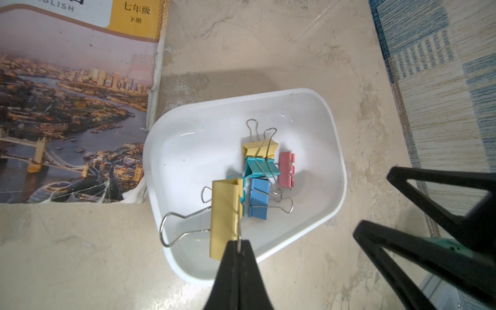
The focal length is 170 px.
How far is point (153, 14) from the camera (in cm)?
19.7
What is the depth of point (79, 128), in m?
0.167
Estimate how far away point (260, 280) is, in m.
0.066
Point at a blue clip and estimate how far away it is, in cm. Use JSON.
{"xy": [259, 199], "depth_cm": 23.9}
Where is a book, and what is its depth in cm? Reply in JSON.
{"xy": [81, 51], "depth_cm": 17.3}
